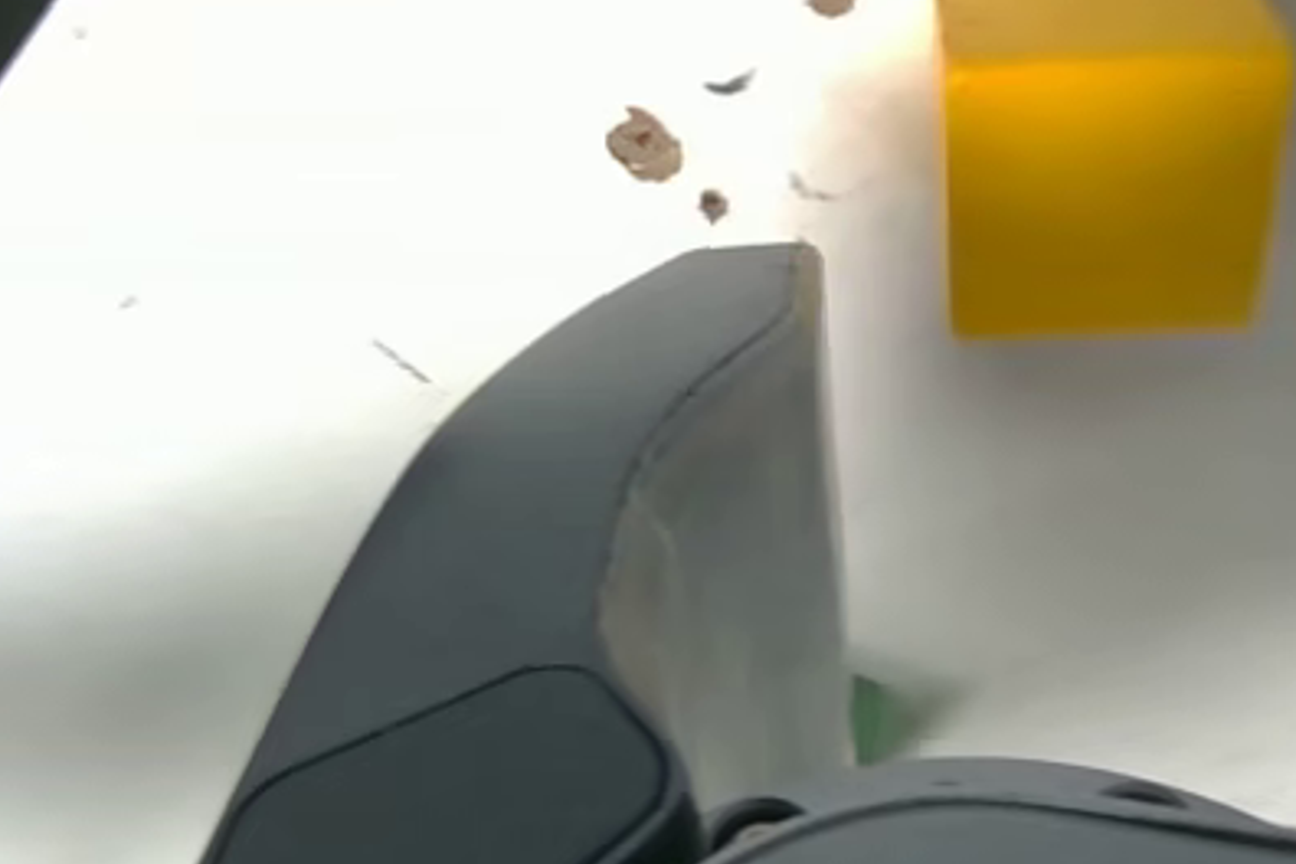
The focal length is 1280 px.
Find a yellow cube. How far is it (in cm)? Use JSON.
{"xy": [1117, 70], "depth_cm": 14.7}
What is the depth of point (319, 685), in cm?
7.7
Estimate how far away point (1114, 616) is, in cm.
26.0
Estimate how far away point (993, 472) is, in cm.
23.8
